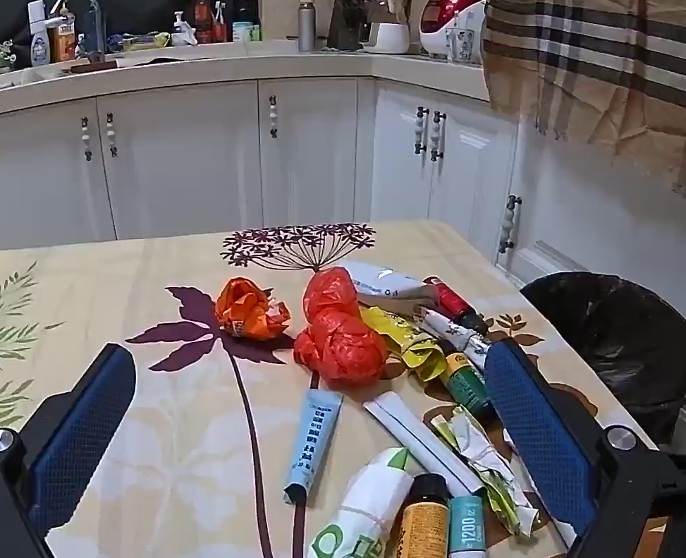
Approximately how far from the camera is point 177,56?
1349mm

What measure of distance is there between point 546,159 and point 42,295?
775 millimetres

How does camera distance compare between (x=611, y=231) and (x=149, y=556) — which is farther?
(x=611, y=231)

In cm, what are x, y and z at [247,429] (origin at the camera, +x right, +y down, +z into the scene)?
(-5.7, 9.4, 25.2)

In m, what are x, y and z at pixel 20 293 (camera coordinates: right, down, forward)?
(-0.324, 0.025, 0.349)

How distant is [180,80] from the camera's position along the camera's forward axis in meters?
0.956

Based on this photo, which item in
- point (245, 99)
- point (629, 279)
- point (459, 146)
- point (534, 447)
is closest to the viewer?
point (534, 447)

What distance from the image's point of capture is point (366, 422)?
0.263 meters

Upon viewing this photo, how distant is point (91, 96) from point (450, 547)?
1158 millimetres

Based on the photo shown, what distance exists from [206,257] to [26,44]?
5.015 feet

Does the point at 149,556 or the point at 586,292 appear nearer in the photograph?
the point at 149,556

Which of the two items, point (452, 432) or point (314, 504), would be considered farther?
point (452, 432)

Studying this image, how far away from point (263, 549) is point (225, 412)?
3.95 inches

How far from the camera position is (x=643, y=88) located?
426 millimetres

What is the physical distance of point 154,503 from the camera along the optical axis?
0.198 m

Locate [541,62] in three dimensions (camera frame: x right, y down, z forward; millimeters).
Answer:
(325, -332, 574)

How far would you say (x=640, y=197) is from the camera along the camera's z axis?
52.5cm

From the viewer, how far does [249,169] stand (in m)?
1.178

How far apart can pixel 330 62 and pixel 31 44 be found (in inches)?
46.59

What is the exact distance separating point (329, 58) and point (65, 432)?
1.195 m

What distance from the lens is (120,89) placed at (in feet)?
2.968

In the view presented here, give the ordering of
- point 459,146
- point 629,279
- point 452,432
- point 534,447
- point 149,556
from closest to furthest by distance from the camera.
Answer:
point 534,447
point 149,556
point 452,432
point 629,279
point 459,146

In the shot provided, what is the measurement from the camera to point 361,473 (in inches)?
8.16
